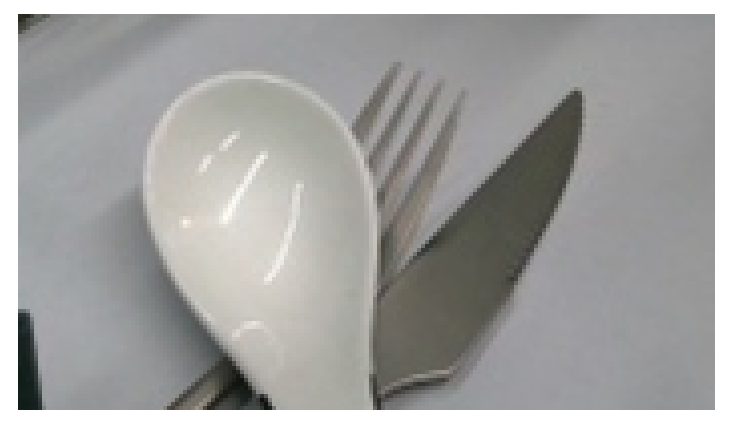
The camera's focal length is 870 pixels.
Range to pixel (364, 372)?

143 millimeters

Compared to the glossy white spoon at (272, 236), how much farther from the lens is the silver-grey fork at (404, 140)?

44 millimeters

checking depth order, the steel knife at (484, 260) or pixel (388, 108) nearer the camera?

the steel knife at (484, 260)

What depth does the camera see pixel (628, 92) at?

223 millimeters

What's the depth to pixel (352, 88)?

216 millimeters

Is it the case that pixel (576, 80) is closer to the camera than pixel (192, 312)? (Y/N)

N

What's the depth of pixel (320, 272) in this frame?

156 millimeters

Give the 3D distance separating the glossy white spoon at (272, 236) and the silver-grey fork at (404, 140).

55 millimeters

